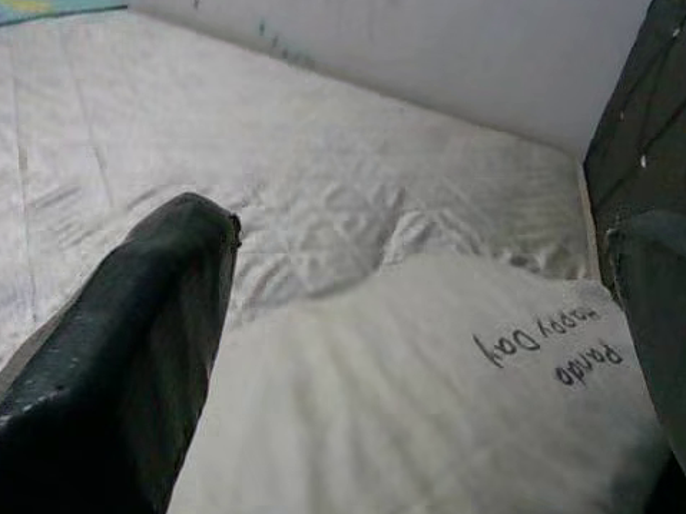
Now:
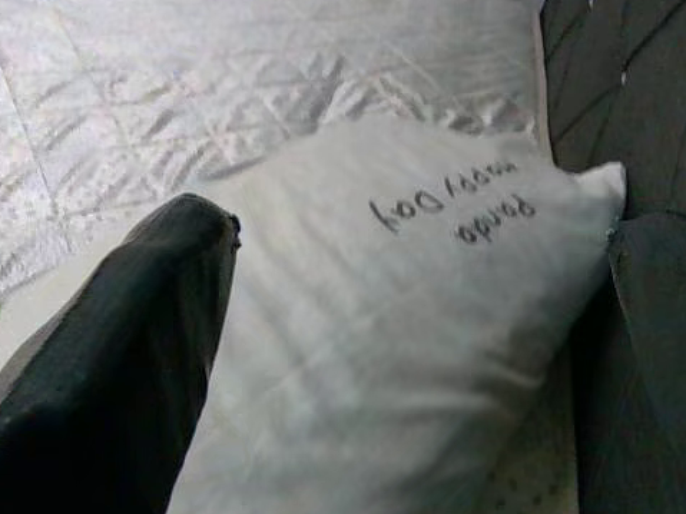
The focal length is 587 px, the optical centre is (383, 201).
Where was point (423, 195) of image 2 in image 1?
[519, 333]
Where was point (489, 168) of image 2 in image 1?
[573, 312]
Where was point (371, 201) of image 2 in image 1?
[474, 334]
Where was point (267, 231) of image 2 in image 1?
[382, 354]
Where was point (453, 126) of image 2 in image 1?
[510, 265]
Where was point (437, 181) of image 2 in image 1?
[530, 320]
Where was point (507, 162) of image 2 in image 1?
[589, 308]
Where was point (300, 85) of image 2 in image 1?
[366, 212]
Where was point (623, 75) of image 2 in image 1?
out of view
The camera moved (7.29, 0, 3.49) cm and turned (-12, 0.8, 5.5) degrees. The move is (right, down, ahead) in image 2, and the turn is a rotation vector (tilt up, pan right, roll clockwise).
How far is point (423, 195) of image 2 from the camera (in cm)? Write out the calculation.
In image 1: (519, 333)
Lens distortion: small
Without the rotation = (519, 333) rotated by (12, -0.8, -5.5) degrees = (513, 195)
Shift in x = 513 - 423 = 90 px
Pixels from centre = 513 - 383 = 130 px
Depth = (focal length * move right - pixels from centre * move ahead) / shift = (587 * 7.29 - 130 * 3.49) / 90 = (4279.23 - 453.7) / 90 = 3825.53 / 90 = 42.5 cm
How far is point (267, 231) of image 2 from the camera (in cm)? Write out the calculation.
In image 1: (382, 354)
Lens distortion: small
Without the rotation = (382, 354) rotated by (12, -0.8, -5.5) degrees = (382, 228)
Shift in x = 382 - 267 = 115 px
Pixels from centre = 382 - 383 = -1 px
Depth = (focal length * move right - pixels from centre * move ahead) / shift = (587 * 7.29 - (-1) * 3.49) / 115 = (4279.23 - (-3.49)) / 115 = 4282.72 / 115 = 37.2 cm
